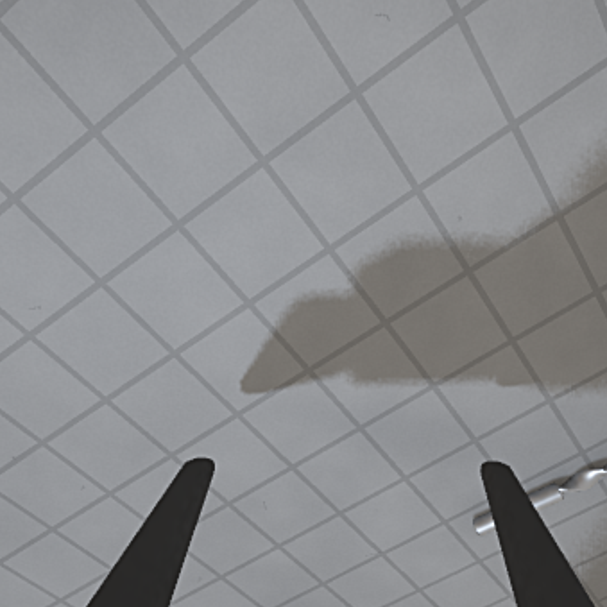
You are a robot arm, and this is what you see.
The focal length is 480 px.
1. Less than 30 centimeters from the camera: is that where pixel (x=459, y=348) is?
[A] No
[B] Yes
B
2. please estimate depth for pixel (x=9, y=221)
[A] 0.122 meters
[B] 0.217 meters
A
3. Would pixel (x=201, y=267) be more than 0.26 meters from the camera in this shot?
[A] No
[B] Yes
A
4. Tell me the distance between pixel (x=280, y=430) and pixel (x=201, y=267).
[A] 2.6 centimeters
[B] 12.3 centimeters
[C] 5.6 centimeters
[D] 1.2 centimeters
C
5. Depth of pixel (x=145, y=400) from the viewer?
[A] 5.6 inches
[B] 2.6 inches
A
